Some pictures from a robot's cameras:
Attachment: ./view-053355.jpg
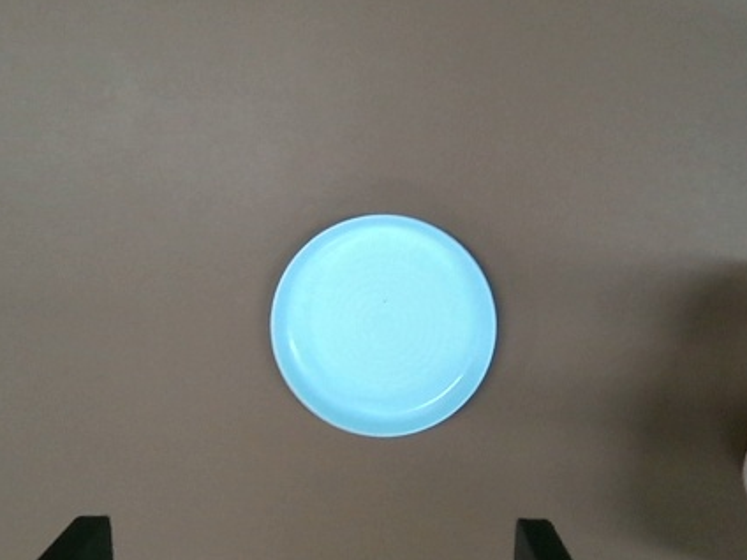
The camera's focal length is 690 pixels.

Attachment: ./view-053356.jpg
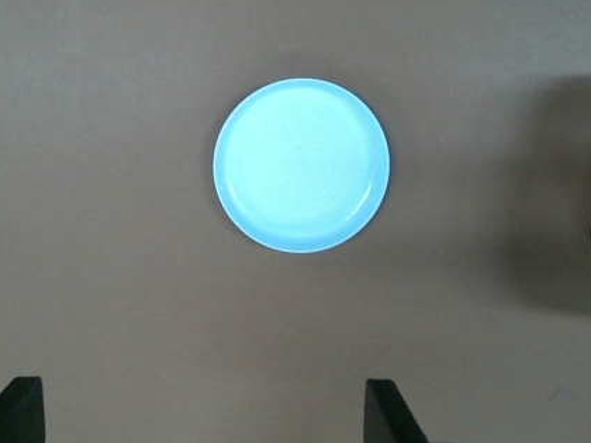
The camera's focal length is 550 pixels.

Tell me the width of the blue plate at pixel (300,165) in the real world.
18.7 cm

